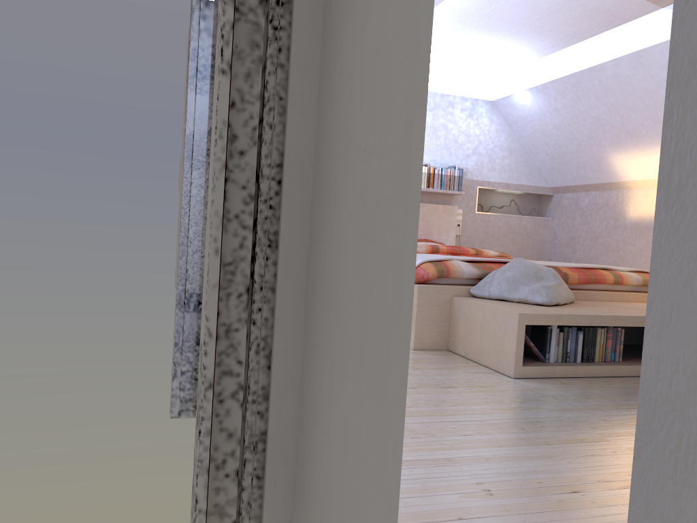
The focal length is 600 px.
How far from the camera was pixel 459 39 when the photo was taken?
17.4 feet

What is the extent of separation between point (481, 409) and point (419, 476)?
734 millimetres

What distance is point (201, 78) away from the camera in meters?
1.88

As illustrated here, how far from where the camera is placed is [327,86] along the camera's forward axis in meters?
1.00

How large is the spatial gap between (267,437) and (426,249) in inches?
174

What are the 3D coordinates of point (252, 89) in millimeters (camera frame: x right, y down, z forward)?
(-166, -297, 1042)

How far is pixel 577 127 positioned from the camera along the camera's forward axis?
5.97 m

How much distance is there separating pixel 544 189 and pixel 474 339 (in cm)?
445

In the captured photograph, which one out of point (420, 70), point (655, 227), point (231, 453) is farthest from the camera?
point (231, 453)

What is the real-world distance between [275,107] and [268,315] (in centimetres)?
37

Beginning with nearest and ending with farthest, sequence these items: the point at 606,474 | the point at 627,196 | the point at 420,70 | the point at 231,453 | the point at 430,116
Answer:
the point at 420,70 → the point at 231,453 → the point at 606,474 → the point at 627,196 → the point at 430,116

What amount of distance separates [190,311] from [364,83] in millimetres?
1274

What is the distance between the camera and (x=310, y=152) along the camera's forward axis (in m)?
1.05

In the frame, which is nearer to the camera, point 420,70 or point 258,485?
point 420,70

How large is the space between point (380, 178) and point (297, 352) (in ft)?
1.43

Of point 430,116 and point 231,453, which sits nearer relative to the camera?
point 231,453

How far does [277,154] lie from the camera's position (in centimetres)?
107

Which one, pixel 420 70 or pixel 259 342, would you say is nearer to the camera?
pixel 420 70

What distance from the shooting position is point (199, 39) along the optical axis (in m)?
1.87

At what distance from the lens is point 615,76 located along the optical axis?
514 centimetres

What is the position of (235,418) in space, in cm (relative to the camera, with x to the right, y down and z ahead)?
(-20, 28, 107)

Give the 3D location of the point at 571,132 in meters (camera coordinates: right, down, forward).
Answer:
(2.25, -1.30, 6.10)

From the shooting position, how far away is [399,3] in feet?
2.35
